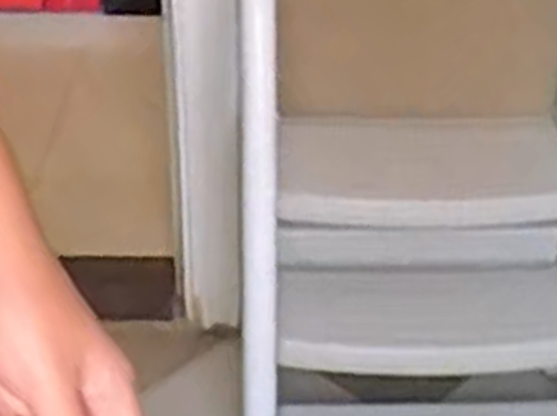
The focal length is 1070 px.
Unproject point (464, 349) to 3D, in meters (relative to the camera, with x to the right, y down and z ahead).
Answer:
(0.216, 0.165, 1.240)

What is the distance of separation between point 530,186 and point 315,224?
27.2cm

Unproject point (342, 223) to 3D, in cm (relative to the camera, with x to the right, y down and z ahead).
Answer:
(8.1, 1.9, 134.7)

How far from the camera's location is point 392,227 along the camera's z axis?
133.0cm

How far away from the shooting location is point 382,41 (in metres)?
1.338

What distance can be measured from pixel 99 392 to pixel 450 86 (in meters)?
0.962

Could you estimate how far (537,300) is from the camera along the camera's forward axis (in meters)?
1.239

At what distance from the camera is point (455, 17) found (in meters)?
1.292

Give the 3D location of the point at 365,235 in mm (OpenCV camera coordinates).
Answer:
(109, 34, 1341)

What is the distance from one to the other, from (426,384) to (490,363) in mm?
78

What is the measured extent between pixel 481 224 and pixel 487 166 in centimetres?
7.3

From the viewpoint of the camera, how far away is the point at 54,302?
424 millimetres

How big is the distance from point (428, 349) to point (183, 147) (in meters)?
0.397

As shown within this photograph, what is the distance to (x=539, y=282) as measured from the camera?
1.249 meters

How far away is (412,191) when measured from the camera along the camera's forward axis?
52.83 inches

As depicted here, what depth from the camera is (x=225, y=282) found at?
4.499 ft

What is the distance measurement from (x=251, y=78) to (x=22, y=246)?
634 millimetres

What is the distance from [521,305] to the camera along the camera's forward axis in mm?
1244
